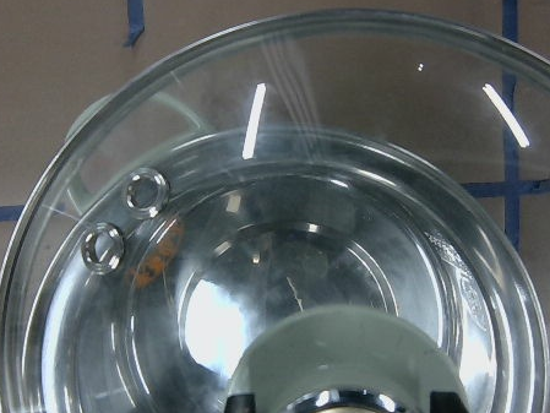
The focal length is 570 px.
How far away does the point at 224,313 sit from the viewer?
0.961ft

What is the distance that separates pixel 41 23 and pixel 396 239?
266mm

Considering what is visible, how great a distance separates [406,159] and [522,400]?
12.2 centimetres

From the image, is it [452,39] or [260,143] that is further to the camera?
[260,143]

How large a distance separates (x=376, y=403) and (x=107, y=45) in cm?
31.2

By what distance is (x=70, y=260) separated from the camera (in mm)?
222

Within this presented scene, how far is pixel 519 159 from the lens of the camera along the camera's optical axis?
14.51 inches

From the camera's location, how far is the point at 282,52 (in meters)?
0.30

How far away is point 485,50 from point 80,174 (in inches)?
5.95

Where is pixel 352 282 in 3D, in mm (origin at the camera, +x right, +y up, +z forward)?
(40, -40, 292)

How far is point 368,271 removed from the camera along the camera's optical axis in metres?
0.29

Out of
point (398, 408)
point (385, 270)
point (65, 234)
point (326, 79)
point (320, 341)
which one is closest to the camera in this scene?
point (398, 408)

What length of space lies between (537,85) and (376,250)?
0.398 feet

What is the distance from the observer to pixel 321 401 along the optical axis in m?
0.13

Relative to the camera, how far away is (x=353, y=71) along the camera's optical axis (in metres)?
0.34

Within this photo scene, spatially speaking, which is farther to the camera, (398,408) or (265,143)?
(265,143)

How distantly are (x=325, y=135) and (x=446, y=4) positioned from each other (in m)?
0.17

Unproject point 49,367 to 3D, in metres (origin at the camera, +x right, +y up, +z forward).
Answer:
(-0.085, -0.061, 0.218)

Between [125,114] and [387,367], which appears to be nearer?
[387,367]

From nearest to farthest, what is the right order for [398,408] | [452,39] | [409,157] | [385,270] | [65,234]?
[398,408] → [452,39] → [65,234] → [409,157] → [385,270]

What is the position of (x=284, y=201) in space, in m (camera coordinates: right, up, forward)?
(0.005, 0.002, 0.279)

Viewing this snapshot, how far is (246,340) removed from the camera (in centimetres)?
29.9

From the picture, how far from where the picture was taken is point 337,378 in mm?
140
